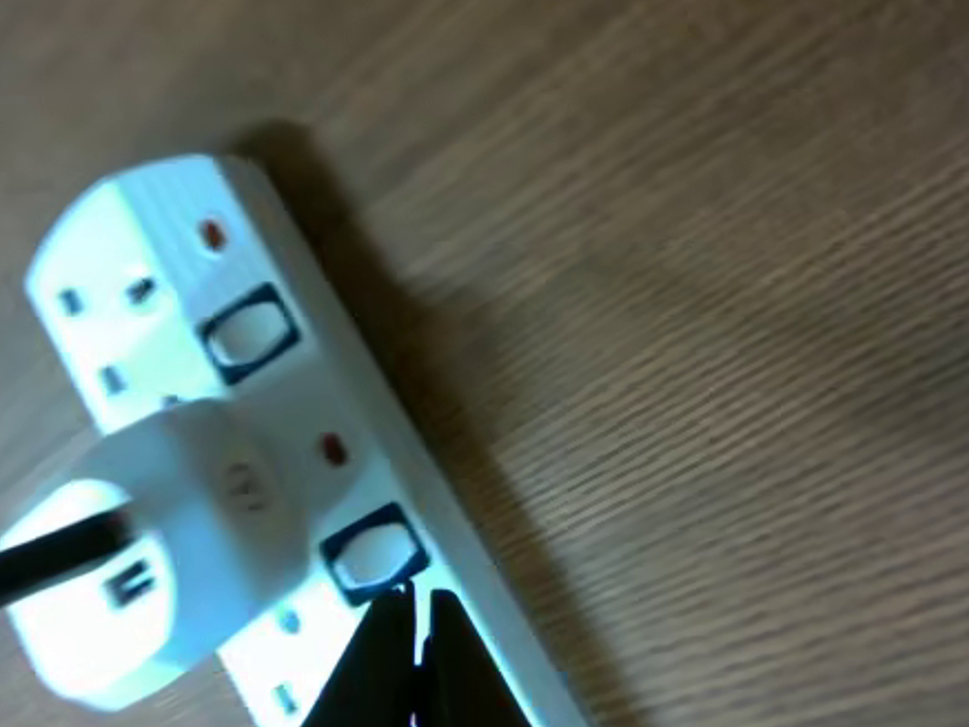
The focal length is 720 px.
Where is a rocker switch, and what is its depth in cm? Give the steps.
Position in the image: (366, 550)
Edges: (333, 576), (415, 531)
Span in the image = sqrt((415 - 333)^2 + (576 - 531)^2) = 94 px
Actual span: about 2.0 cm
Depth = focal length * actual span / span in the image = 720 * 2.0 / 94 = 15.3 cm
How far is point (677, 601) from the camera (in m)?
0.144
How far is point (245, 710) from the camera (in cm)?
20.5
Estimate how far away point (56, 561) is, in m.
0.119
